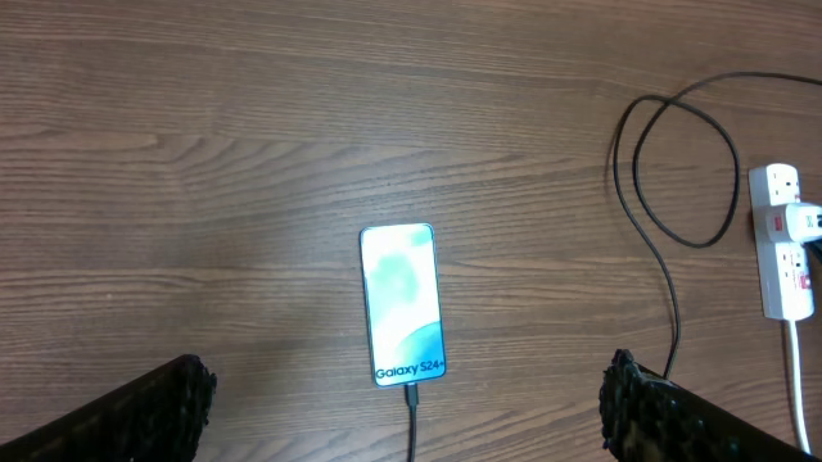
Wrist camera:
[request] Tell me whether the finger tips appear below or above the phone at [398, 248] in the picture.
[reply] Below
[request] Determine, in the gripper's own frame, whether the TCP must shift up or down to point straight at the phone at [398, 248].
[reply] Down
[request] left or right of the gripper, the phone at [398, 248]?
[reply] Left
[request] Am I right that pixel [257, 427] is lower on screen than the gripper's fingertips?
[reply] Yes
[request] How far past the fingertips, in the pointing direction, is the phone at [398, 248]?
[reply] 30.3 cm
